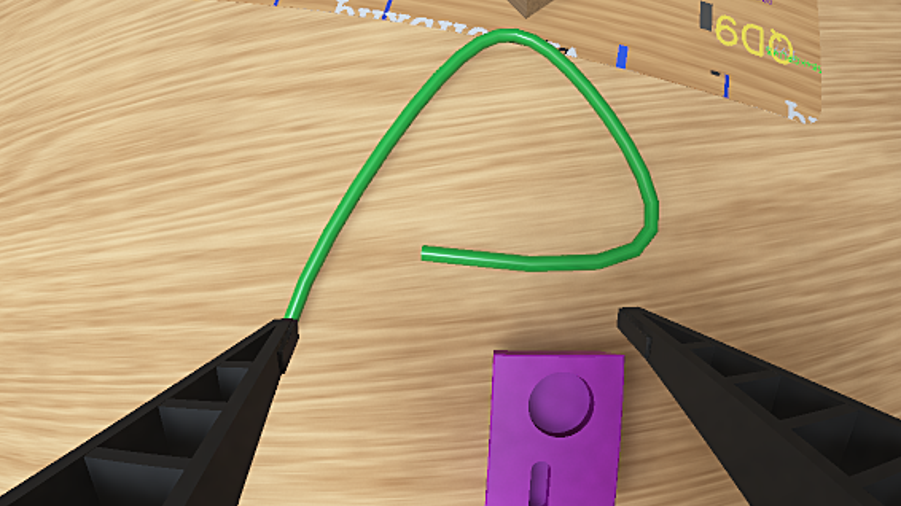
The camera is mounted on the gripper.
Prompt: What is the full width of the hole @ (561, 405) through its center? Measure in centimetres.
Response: 2.1

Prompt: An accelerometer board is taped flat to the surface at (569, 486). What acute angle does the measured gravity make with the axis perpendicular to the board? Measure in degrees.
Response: 0

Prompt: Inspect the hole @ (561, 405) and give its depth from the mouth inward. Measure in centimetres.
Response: 0.9

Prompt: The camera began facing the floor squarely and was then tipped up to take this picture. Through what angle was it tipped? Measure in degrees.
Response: 9

